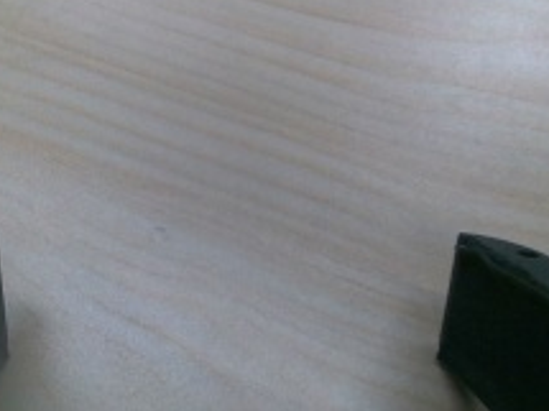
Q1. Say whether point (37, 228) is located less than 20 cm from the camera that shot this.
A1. Yes.

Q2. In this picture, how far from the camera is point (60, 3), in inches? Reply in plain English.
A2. The distance from the camera to point (60, 3) is 5.5 in.

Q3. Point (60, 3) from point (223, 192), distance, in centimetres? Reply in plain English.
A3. From point (60, 3) to point (223, 192) it is 7.1 cm.

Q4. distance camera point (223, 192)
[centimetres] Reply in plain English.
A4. Looking through the camera, point (223, 192) is about 11.8 cm away.

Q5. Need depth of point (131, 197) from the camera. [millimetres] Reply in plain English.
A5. Point (131, 197) has a depth from the camera of 114 mm.

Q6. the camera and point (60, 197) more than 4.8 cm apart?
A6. Yes.

